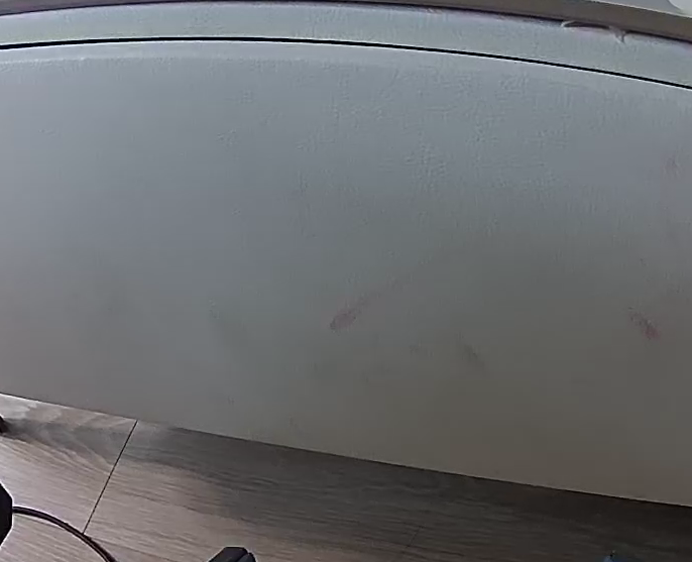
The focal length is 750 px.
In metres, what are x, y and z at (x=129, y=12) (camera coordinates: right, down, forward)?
(-0.080, -0.100, 0.260)

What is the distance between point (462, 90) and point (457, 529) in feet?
1.293

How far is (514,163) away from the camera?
0.274 m

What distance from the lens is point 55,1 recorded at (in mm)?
262

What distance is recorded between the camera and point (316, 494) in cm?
58.1

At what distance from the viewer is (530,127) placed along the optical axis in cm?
26.1

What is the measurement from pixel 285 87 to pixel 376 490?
395mm

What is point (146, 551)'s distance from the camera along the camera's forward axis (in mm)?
553

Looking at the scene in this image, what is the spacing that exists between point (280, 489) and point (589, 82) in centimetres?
43.7

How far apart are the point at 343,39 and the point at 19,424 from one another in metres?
0.544

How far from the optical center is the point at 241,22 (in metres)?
0.254

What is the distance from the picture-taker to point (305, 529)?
22.03 inches

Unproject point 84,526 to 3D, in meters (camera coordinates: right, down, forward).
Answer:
(-0.219, 0.192, 0.574)

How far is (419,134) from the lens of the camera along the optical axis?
0.270 metres
